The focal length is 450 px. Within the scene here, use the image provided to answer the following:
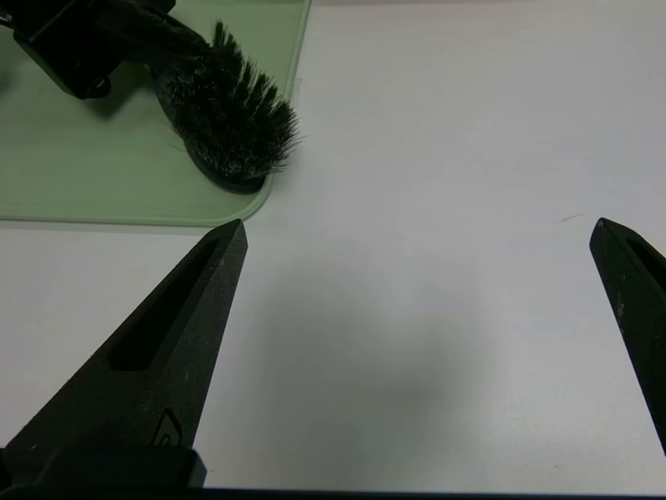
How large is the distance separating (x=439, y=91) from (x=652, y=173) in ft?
0.52

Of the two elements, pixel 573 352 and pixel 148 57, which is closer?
pixel 573 352

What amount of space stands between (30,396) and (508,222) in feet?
1.03

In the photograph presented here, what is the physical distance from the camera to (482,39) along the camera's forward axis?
1.152 feet

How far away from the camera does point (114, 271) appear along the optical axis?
0.32 m

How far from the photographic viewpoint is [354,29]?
1.241 ft

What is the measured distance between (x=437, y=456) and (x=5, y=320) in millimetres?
289

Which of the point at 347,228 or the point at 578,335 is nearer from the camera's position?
the point at 578,335

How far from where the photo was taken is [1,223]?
1.150ft

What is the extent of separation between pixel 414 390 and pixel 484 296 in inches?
2.77

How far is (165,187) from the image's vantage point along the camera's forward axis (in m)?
0.34

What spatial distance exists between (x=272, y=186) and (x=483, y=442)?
0.21 m

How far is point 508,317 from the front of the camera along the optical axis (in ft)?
0.85

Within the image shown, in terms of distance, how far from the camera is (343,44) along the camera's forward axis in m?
0.37

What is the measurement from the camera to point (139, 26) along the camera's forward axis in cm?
30.4

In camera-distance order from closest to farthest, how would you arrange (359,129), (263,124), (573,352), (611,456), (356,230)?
(611,456) < (573,352) < (263,124) < (356,230) < (359,129)

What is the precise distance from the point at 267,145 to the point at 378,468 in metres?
0.20

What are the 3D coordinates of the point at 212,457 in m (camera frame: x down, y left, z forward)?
(0.116, 0.066, 0.256)

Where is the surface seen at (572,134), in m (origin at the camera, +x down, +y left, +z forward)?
(-0.082, -0.169, 0.302)

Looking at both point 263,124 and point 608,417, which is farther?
point 263,124

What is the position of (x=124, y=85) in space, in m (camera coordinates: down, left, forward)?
(-0.135, 0.169, 0.386)

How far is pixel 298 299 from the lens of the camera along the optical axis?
287 mm

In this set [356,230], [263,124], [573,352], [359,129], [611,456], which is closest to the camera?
[611,456]
